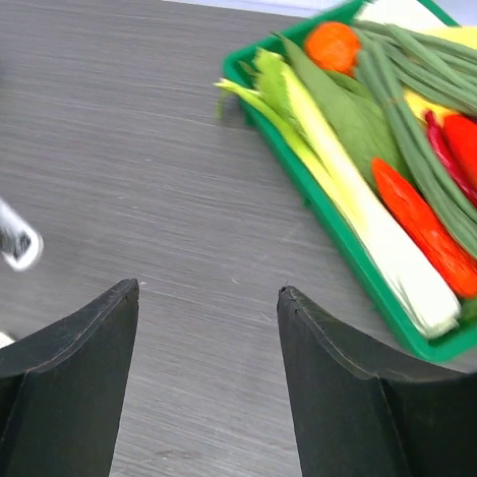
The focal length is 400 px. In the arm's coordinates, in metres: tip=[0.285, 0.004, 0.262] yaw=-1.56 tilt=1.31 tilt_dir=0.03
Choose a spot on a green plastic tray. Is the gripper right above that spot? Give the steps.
Green plastic tray: at (439, 350)
Where the gripper would land: (235, 372)
Gap right in the image ≈ 0.162 m
Gap up in the image ≈ 0.007 m
Image right, in the arm's axes = (cos(yaw), sin(yaw)) = (cos(-1.56), sin(-1.56)) = (0.011, -1.000)
Image up, in the arm's axes = (-sin(yaw), cos(yaw)) = (1.000, 0.011)
Move = gap right × image right + gap up × image up = 0.162 × (0.011, -1.000) + 0.007 × (1.000, 0.011) = (0.009, -0.162) m
New position = tip + move = (0.285, 0.004) + (0.009, -0.162) = (0.294, -0.158) m
Length of the move = √(0.009² + (-0.162)²) = 0.162 m
Lined up (within 0.02 m)? 0.162 ≥ 0.02, so no
